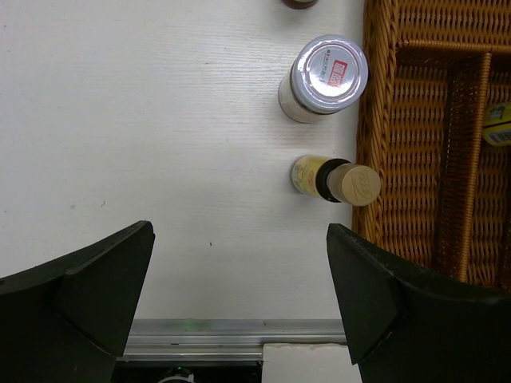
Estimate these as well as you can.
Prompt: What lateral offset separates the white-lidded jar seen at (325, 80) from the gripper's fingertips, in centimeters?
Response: right 6.6 cm

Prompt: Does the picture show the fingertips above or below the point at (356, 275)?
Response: above

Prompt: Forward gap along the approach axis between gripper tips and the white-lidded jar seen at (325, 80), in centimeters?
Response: around 15.2 cm

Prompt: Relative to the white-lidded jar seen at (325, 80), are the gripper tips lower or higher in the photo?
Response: lower

